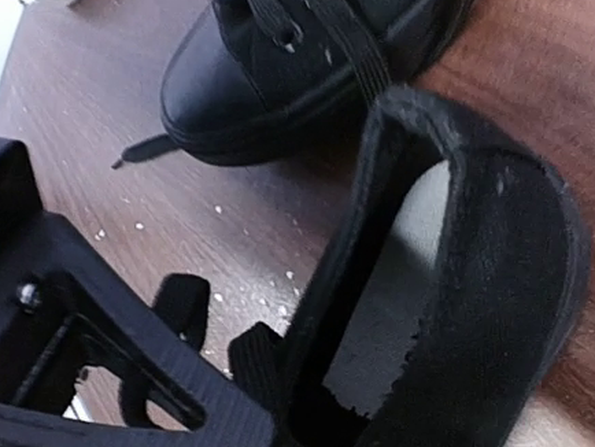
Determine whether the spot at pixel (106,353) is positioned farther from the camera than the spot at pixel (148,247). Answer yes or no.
no
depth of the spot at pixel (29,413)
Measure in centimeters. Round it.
about 7 cm
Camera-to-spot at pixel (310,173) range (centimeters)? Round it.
about 19 cm
